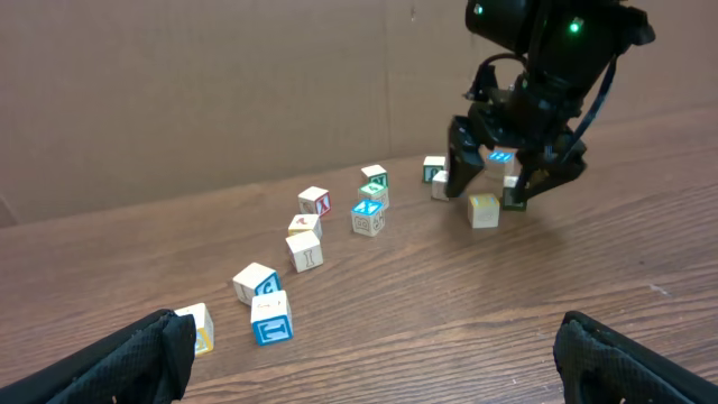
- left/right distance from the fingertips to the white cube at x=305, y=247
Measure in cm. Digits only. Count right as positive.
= -5.7
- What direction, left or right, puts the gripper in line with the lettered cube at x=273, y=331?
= left
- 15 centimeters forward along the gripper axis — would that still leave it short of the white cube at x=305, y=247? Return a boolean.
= true
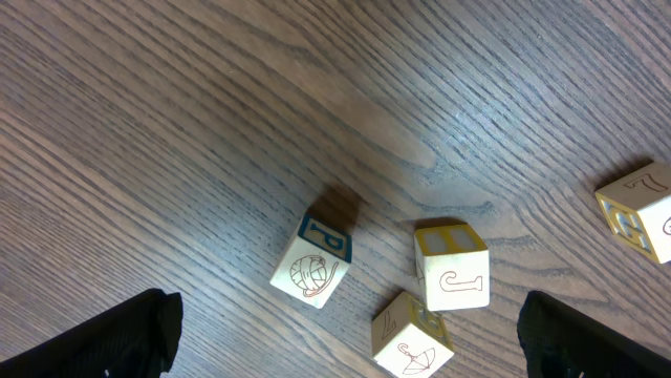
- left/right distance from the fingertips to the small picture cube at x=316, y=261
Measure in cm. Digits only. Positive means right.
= -0.9
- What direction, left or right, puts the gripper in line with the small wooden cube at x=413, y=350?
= right
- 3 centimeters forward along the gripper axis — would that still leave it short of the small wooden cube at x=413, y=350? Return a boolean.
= true
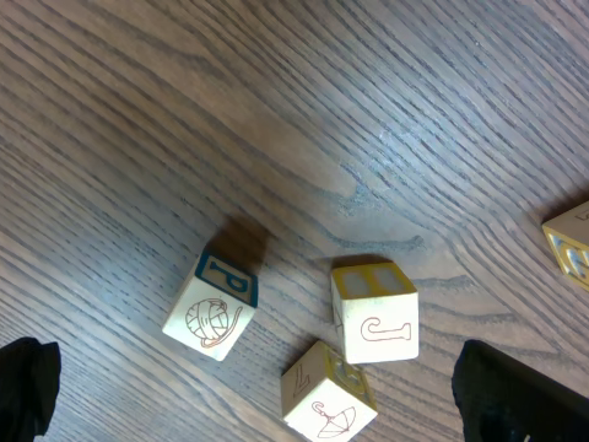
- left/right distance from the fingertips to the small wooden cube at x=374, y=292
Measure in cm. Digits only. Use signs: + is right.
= 5.5
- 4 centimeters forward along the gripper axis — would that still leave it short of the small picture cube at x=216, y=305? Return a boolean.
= true
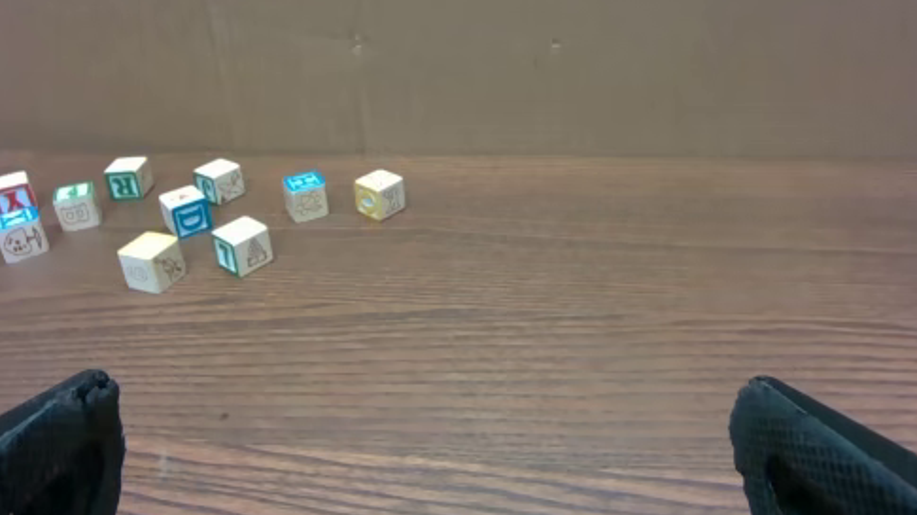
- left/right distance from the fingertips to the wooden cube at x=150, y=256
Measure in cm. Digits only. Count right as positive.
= -20.6
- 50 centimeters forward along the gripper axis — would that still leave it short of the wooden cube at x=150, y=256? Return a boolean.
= false
